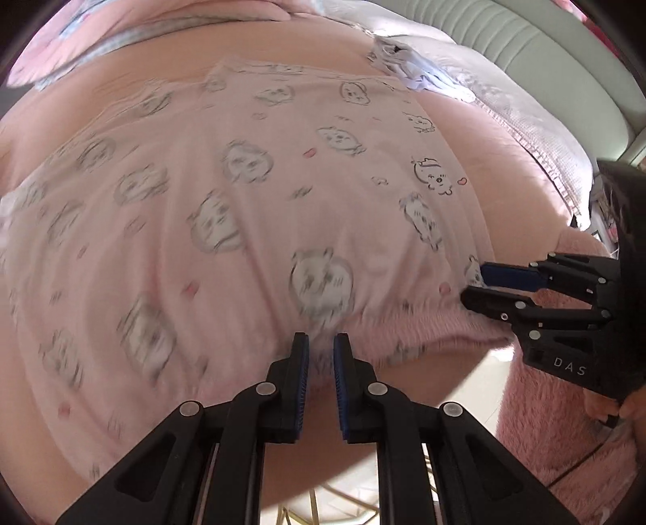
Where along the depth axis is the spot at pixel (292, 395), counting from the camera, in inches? 3.0
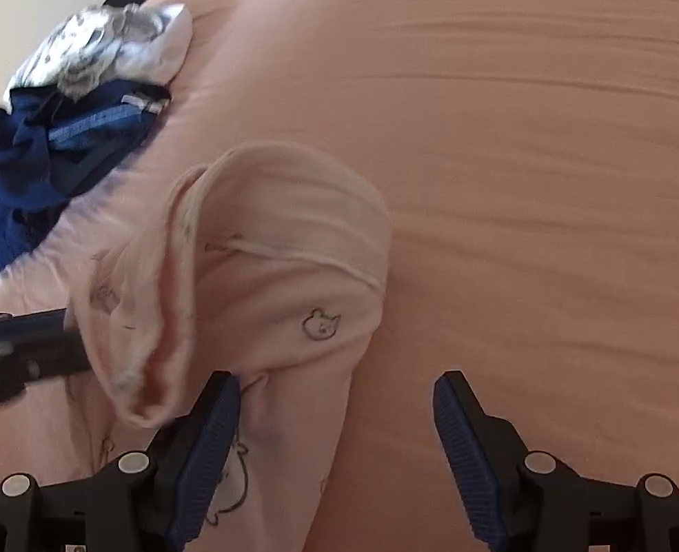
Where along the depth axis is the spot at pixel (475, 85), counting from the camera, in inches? 7.9
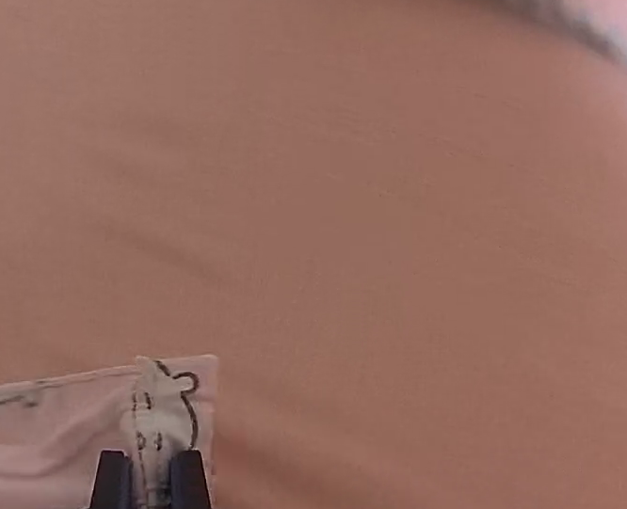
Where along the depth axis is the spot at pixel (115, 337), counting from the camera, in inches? 7.2
